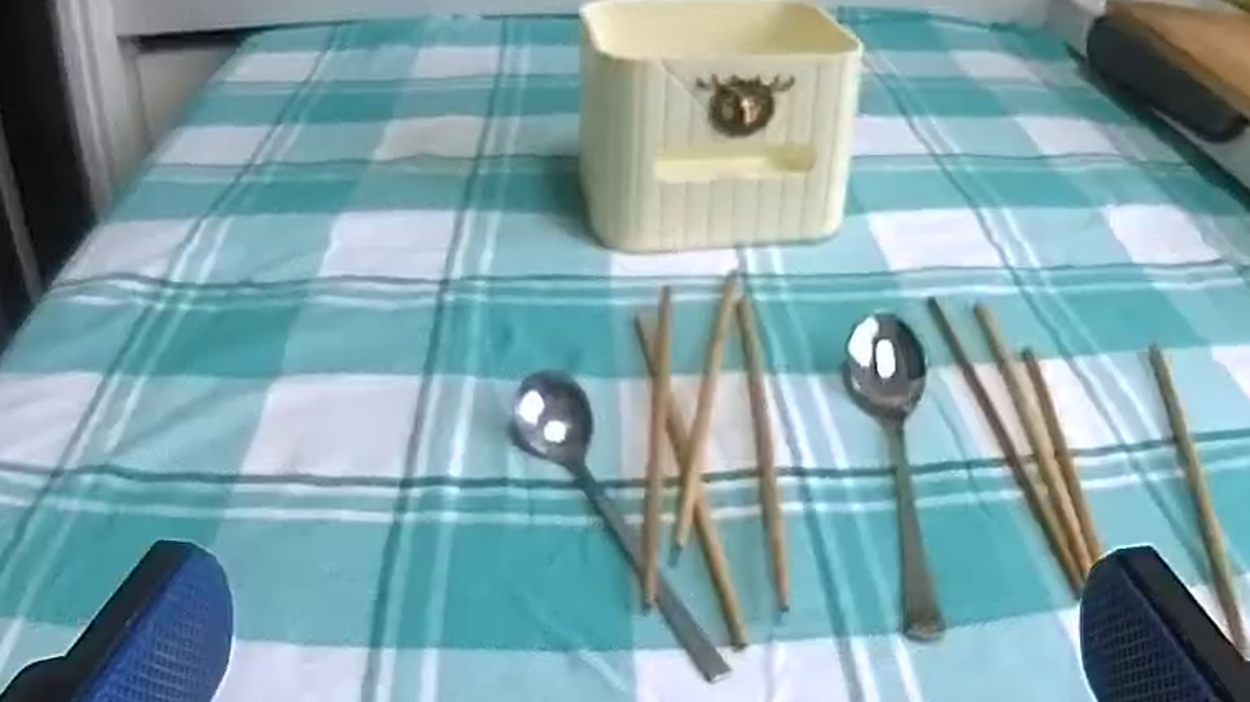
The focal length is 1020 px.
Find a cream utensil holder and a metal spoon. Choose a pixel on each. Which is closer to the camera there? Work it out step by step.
Cream utensil holder: at (718, 106), depth ~ 57.0 cm
Metal spoon: at (883, 366), depth ~ 48.9 cm
Depths: 48.9 < 57.0
Closer: metal spoon
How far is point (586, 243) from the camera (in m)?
0.618
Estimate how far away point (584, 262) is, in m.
0.600
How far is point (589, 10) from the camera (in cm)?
64.0
